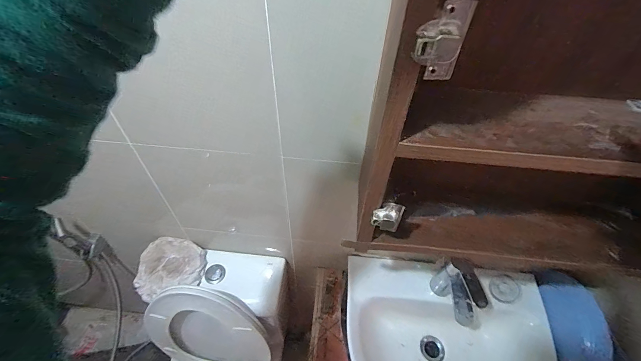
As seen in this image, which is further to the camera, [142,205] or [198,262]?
[142,205]

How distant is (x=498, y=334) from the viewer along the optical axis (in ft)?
2.356

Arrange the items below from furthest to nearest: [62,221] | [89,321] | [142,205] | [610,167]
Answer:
[89,321] → [142,205] → [62,221] → [610,167]

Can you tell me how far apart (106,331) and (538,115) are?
1571 millimetres

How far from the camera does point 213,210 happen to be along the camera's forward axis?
864 millimetres

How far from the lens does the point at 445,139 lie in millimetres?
323

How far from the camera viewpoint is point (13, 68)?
5.14 inches

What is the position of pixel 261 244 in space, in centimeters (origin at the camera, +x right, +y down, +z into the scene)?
(-19.0, 20.5, 93.9)

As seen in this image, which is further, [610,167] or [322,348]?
[322,348]

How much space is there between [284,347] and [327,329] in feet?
0.935

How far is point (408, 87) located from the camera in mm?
265

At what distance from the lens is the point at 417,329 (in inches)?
31.17

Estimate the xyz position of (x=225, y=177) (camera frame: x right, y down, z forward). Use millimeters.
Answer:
(-281, -8, 865)

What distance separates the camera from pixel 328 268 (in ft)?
2.824

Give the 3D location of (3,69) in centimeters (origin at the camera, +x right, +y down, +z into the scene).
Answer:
(-13.9, -4.8, 12.8)

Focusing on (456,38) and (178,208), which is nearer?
(456,38)

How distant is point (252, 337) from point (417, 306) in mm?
470

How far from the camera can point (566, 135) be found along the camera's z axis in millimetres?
332

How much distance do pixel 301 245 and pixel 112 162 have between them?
1.835ft

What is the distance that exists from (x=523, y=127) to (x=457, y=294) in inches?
16.22

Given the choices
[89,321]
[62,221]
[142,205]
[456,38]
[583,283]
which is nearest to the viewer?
[456,38]

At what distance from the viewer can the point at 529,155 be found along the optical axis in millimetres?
315

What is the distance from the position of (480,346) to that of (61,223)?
1.098m
